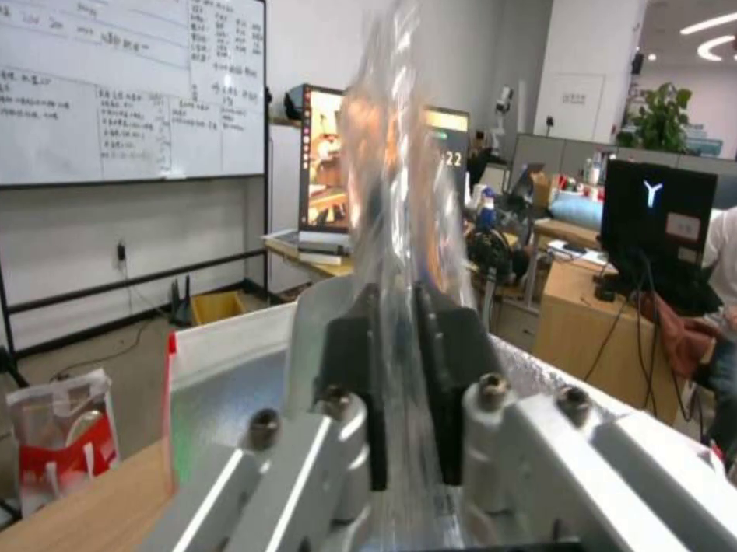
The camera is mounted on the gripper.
How much distance separates the camera from the container at x=398, y=168 (m)? -> 0.15
So how far away from us is the spot at pixel x=569, y=121 in this picture (m)? -> 4.96
What's the depth of the spot at pixel x=282, y=57 in this frame (m)? -> 2.82
